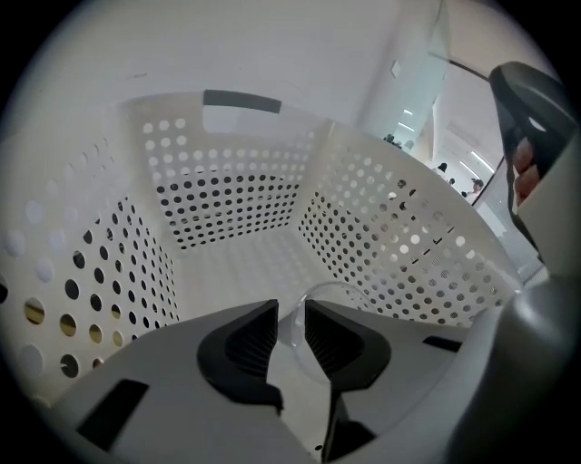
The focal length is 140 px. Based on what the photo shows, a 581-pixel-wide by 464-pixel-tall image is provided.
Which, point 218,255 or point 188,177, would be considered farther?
point 218,255

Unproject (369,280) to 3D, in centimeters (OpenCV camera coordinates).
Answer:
(11.1, 6.6, 16.8)

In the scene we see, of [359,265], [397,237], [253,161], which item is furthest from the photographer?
[359,265]

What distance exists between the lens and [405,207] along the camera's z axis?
11.7 cm

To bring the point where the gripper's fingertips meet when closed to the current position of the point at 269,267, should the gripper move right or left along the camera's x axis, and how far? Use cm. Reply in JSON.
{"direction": "left", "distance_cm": 4.0}

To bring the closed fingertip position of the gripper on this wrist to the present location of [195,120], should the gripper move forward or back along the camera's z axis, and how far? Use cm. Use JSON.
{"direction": "back", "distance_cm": 2.0}

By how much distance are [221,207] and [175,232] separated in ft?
0.243

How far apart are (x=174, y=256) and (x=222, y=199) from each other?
114 mm

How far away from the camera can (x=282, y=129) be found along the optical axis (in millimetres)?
139

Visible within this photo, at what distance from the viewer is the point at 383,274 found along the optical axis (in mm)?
150

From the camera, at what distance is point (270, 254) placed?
0.233m

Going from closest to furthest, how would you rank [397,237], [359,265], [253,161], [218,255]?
[397,237] < [253,161] < [359,265] < [218,255]

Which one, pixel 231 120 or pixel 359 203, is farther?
pixel 359 203

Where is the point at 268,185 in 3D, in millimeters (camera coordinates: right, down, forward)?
(-30, -70, 191)

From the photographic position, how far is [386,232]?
0.141 m

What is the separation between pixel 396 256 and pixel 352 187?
0.101 metres

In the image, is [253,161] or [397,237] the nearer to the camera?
[397,237]

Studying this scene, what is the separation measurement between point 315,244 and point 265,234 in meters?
0.095

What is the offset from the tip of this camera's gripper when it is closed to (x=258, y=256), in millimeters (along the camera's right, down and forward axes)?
(-59, -15, 114)

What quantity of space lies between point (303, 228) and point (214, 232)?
15.7 cm

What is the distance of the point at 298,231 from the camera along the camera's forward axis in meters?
0.272

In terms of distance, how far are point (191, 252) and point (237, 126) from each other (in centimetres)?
18.8

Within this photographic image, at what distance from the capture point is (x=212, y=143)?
114 millimetres

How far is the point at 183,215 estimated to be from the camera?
0.489ft

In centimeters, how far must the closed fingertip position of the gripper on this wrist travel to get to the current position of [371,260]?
11.5

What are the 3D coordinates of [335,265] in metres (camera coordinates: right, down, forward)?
(0.076, 0.053, 0.215)

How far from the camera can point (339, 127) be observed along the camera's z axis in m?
0.151
